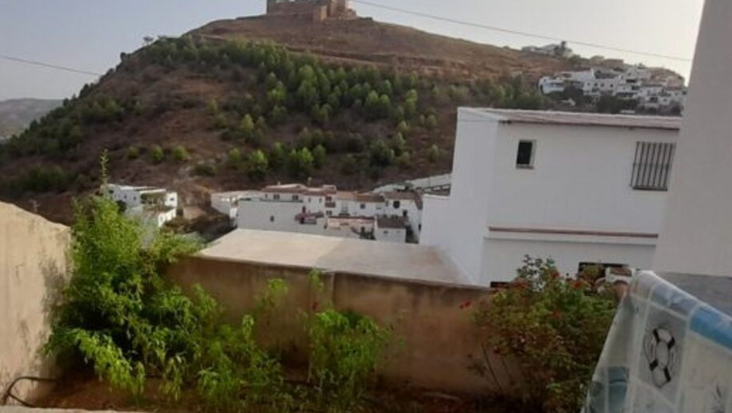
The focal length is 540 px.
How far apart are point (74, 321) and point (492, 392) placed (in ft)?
9.65

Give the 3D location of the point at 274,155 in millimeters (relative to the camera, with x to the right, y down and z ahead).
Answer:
(-3745, -2091, 21724)

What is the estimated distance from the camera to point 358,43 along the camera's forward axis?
3404 cm

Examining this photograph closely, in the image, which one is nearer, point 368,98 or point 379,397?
point 379,397

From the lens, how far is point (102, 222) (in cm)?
357

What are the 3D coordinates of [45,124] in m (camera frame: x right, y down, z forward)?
(-11.27, -2.91, 18.02)

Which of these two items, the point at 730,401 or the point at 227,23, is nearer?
the point at 730,401

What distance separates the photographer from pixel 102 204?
11.8ft

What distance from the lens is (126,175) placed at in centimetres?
1834

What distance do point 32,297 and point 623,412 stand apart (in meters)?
3.36

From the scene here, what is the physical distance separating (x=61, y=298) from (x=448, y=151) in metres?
19.4

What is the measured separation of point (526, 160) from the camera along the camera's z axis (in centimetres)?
896

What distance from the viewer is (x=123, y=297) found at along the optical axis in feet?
11.3

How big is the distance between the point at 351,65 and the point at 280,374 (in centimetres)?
2699

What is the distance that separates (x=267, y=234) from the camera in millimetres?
9637

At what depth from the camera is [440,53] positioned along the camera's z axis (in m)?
33.5

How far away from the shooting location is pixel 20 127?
5.17 metres

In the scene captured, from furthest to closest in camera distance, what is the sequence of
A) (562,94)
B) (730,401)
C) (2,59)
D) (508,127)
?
(562,94)
(508,127)
(2,59)
(730,401)

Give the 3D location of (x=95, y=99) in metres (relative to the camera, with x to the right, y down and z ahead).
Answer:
(-12.01, -4.79, 23.02)

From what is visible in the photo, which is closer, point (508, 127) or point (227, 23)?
point (508, 127)

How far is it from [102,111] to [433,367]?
21.5 meters

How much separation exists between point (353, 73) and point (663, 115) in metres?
17.0

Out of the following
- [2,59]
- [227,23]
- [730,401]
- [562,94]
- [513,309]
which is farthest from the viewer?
[227,23]
